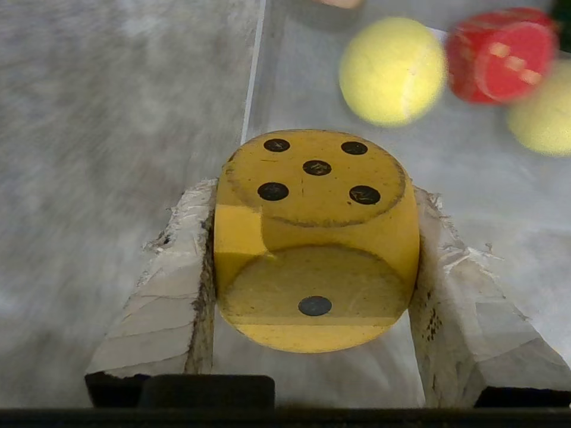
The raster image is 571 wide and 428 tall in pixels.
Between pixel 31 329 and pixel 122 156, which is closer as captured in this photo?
pixel 122 156

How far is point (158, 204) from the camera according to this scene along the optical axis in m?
0.32

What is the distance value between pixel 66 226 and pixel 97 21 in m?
0.17

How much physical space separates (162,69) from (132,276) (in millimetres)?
194

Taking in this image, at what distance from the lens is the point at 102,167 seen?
0.30 metres

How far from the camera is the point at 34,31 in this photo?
0.812ft

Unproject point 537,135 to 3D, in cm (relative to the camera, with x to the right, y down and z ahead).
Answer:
(17.6, -5.5, 27.0)

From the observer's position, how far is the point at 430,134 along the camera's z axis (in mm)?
317

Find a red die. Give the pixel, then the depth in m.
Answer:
[499,54], 0.235 m

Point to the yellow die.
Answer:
[315, 237]

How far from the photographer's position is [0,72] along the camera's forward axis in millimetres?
257

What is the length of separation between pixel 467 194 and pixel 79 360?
43.5 centimetres

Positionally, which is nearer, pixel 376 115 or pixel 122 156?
pixel 376 115

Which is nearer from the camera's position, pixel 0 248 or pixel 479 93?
pixel 479 93

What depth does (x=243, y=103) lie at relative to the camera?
0.939ft

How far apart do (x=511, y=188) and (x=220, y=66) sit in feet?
0.92

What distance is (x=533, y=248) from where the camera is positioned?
39.9 cm

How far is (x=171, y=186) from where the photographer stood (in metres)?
0.32

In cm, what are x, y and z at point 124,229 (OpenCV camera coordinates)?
(-14.1, 1.4, 33.2)
